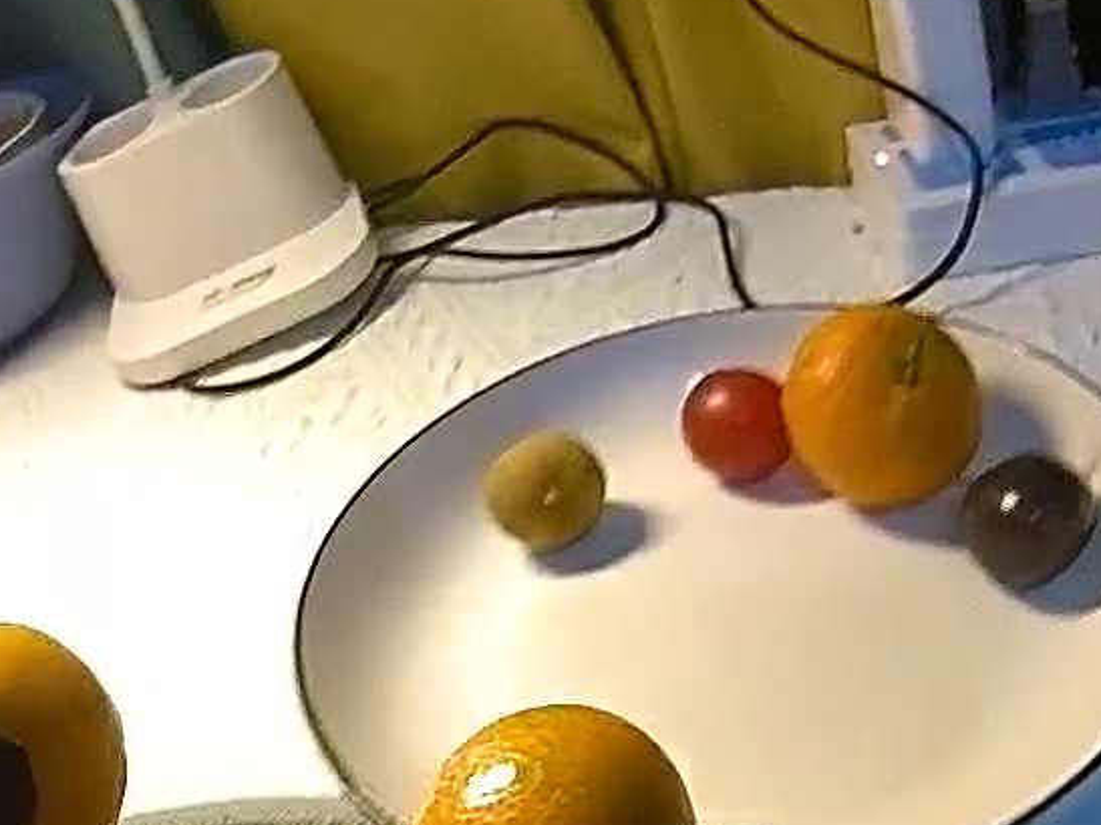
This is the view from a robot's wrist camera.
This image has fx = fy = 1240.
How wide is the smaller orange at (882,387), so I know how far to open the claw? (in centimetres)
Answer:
4.3 cm
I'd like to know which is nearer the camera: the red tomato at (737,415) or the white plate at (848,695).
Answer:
The white plate
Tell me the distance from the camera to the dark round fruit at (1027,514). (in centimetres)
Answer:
23.2 cm
